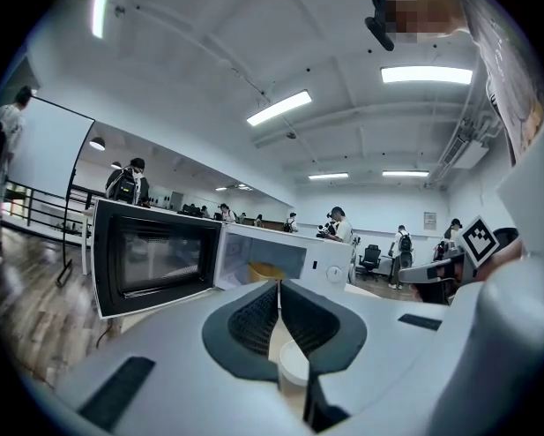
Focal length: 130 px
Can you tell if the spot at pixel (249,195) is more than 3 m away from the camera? Yes.
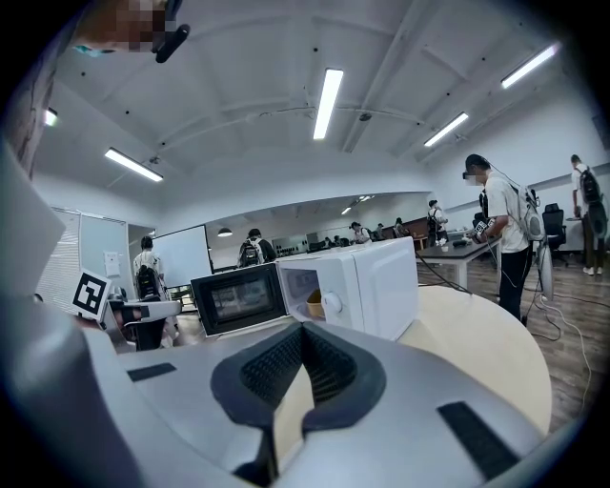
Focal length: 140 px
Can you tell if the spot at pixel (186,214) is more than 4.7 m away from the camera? No.
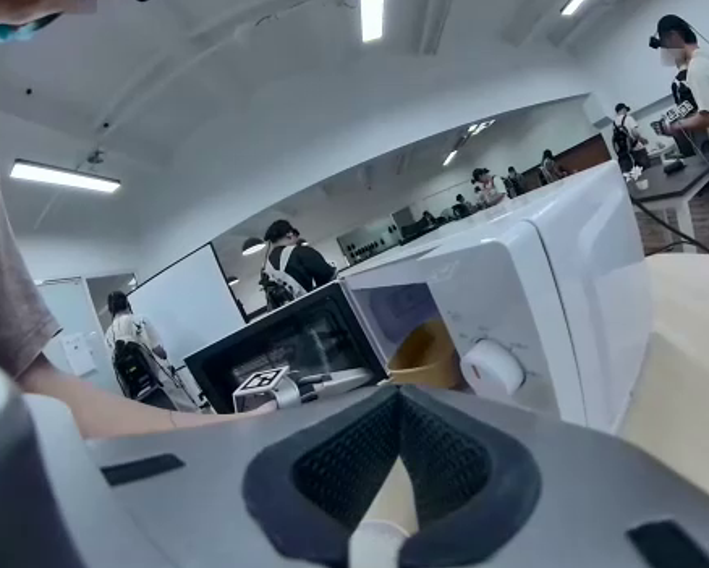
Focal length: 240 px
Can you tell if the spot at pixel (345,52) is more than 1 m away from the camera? Yes.
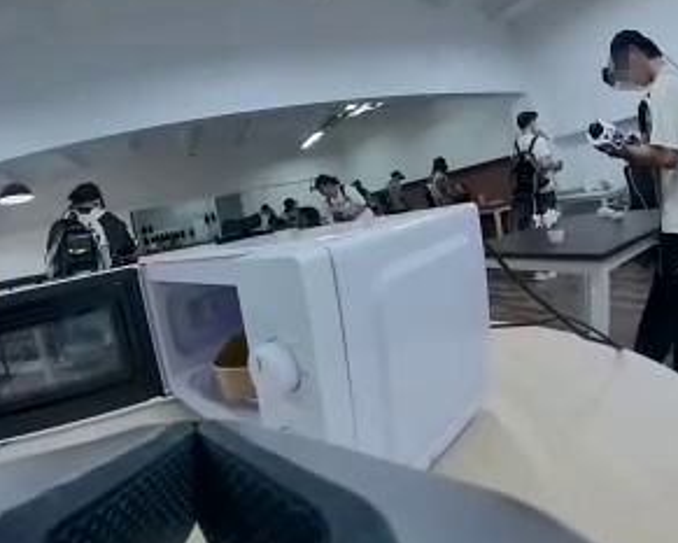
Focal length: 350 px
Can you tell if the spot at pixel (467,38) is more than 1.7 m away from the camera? Yes.
